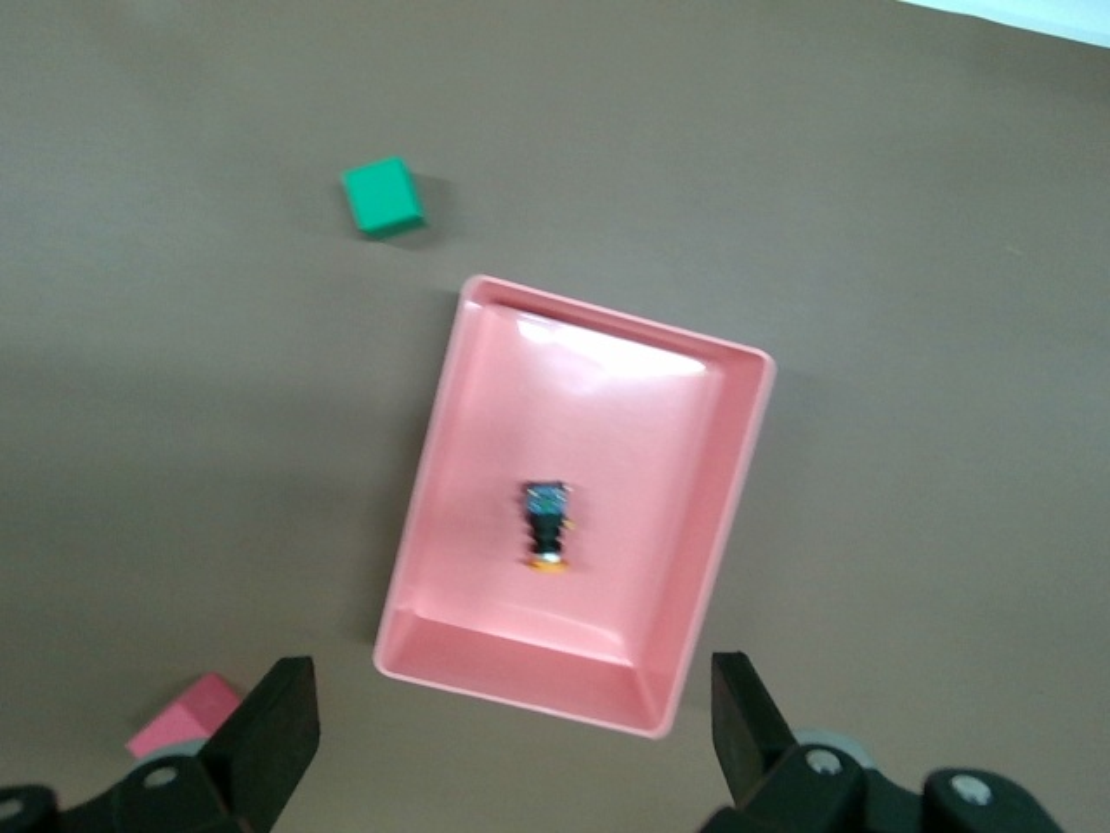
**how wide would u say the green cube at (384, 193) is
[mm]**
56 millimeters

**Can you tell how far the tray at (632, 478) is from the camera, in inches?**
24.3 inches

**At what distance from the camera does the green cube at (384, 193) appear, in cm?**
53.7 centimeters

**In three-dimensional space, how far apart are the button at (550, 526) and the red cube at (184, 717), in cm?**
35.2 centimeters

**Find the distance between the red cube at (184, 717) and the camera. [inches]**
22.3 inches

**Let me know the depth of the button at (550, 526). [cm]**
58.5 centimeters

